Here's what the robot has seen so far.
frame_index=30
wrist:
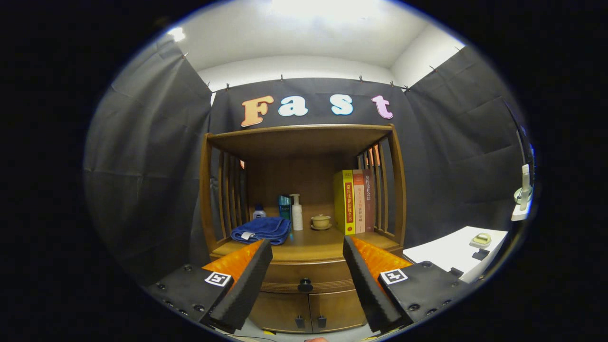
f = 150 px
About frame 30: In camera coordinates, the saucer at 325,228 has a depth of sixty-four centimetres.
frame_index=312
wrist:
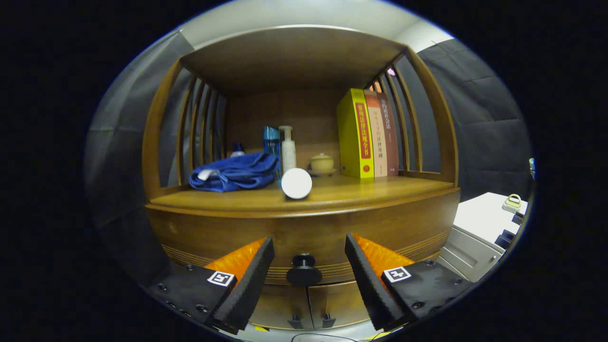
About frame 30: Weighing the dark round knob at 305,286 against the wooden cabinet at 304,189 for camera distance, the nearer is the dark round knob.
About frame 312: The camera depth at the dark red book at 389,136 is thirty-eight centimetres.
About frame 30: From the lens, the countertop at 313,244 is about forty-eight centimetres away.
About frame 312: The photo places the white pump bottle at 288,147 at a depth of forty-nine centimetres.
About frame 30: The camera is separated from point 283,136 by forty-six centimetres.
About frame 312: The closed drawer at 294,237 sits eighteen centimetres from the camera.
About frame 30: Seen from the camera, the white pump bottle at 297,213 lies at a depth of sixty-seven centimetres.
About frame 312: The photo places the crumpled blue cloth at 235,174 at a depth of twenty-eight centimetres.
